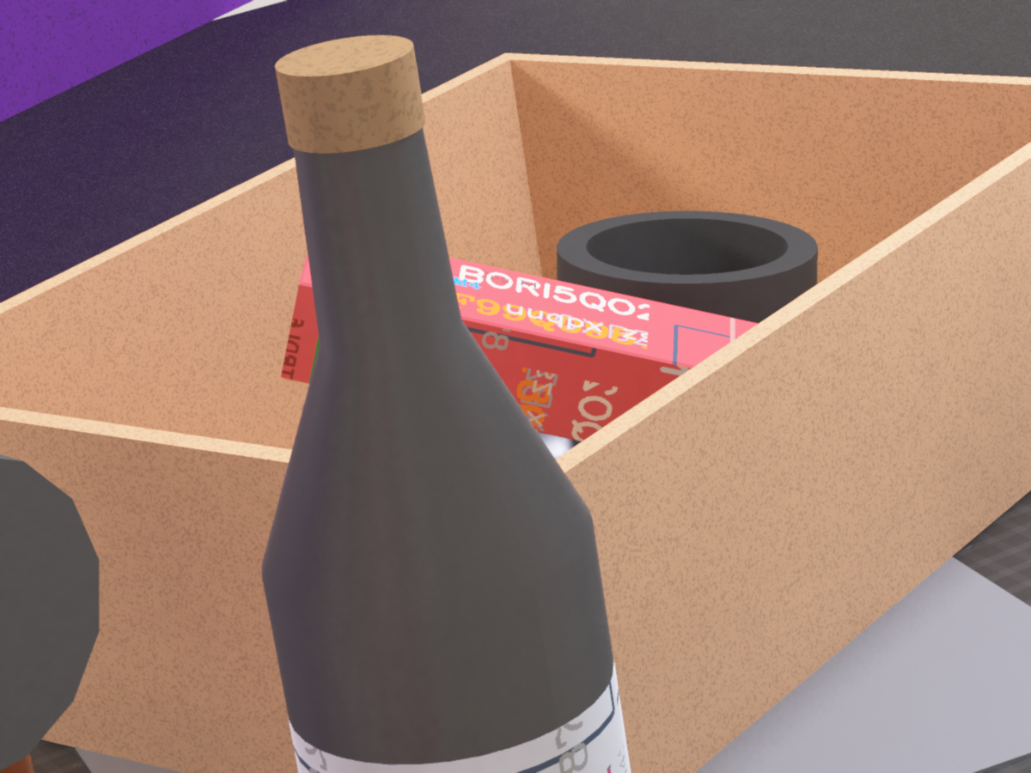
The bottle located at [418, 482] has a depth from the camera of 26.9 inches.
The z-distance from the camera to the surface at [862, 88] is 49.6 inches.
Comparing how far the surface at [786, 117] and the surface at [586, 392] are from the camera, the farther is the surface at [786, 117].
